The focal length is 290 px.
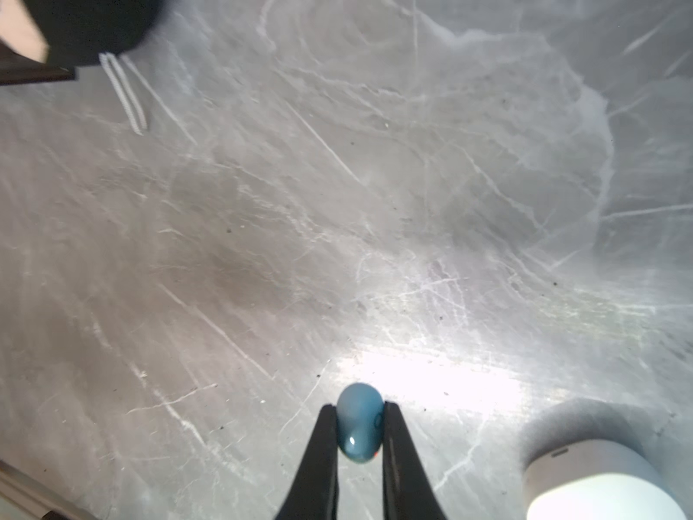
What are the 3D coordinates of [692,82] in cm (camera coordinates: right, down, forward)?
(13.2, -6.3, 10.2)

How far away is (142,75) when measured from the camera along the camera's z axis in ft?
0.717

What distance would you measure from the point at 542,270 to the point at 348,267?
101 millimetres

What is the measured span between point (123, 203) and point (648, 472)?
14.21 inches

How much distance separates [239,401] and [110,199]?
0.634 feet

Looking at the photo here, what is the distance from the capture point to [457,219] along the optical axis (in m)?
0.146

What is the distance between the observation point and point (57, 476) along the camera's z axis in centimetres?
39.8

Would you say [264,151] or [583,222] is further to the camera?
[264,151]

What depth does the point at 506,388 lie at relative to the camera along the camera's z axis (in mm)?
150

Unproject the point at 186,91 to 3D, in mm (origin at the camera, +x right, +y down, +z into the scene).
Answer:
(-109, -109, 204)

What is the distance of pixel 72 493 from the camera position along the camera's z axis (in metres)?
0.389

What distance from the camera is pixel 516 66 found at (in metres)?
0.124

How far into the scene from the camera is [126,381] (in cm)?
29.5

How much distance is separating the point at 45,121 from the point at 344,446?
37.5 centimetres

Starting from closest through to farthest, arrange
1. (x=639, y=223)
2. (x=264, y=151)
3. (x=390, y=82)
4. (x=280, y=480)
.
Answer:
(x=639, y=223) → (x=390, y=82) → (x=264, y=151) → (x=280, y=480)

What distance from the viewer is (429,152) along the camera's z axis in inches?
5.74

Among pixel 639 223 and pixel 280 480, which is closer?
pixel 639 223

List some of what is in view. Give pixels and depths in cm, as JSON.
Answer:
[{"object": "grey marbled table", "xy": [270, 203], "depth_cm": 19.1}]
